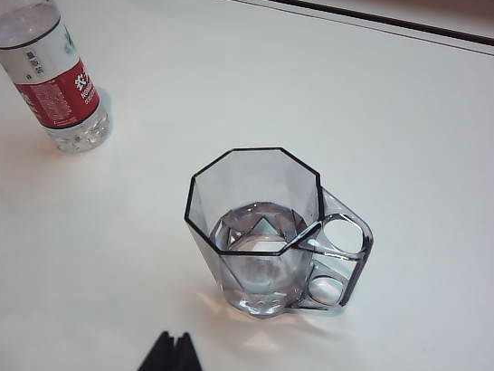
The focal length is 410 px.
Relative to the end effector, the bottle at <13, 8> falls on the left.
In the eye-in-hand camera, the up/down gap between the gripper's aim and the bottle at <13, 8> is 3.6 cm up.
Looking down the gripper's axis, the fingertips are behind the bottle at <13, 8> by 27.1 cm.
